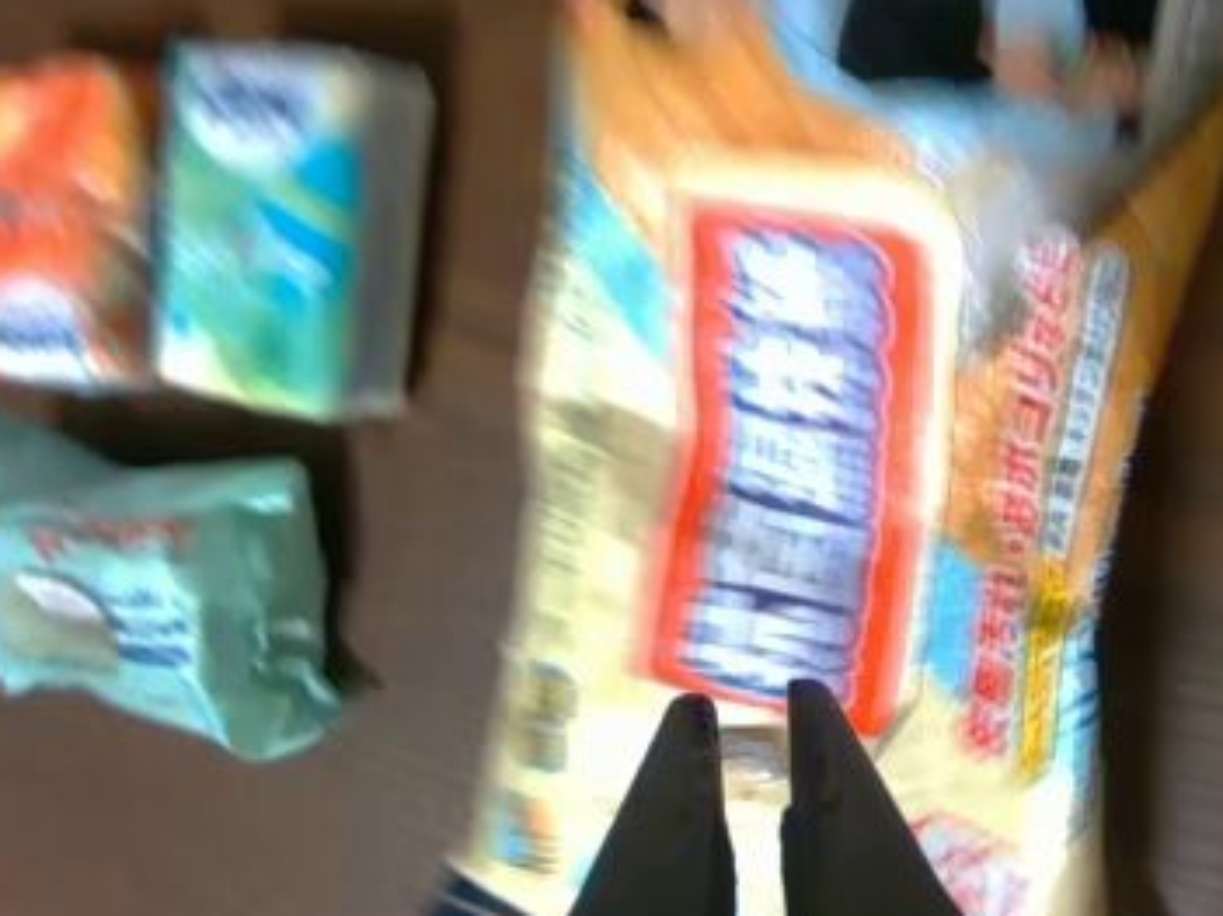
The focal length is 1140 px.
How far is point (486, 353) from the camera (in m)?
0.252
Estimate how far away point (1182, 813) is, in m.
0.204
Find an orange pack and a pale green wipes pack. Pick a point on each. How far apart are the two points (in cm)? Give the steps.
Orange pack: pixel (47, 120), depth: about 25.8 cm
Pale green wipes pack: pixel (141, 583), depth: about 24.3 cm
Offset in the image plane: about 10.8 cm
Depth offset = 25.8 - 24.3 = 1.5 cm
Distance = sqrt(offset in the image plane^2 + depth offset^2) = sqrt(10.8^2 + 1.5^2) = 10.9 cm
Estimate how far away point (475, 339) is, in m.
0.252
